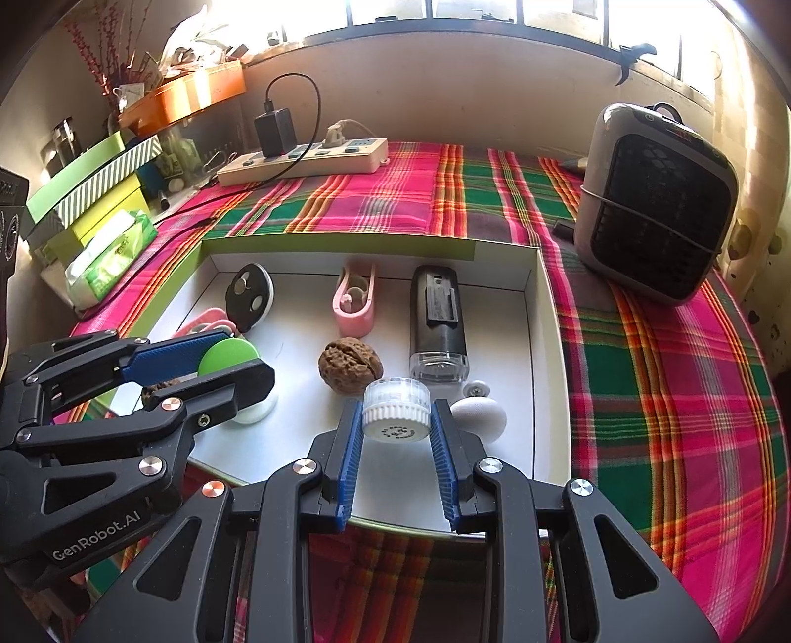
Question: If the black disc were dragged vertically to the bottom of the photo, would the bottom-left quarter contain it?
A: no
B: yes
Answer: B

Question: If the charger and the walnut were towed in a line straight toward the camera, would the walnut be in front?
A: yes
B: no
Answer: A

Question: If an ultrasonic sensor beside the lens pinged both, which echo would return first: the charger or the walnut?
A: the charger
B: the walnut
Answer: B

